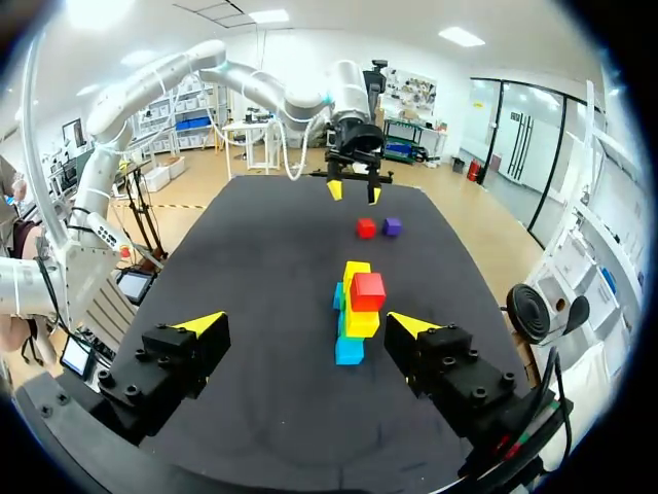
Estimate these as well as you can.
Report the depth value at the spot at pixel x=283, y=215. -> Maybe 522 millimetres.
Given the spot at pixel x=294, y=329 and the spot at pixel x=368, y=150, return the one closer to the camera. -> The spot at pixel x=294, y=329 sits closer.
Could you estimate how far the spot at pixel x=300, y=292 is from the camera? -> Roughly 343 millimetres from the viewpoint.
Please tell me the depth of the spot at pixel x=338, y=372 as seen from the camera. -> It's about 240 millimetres away.
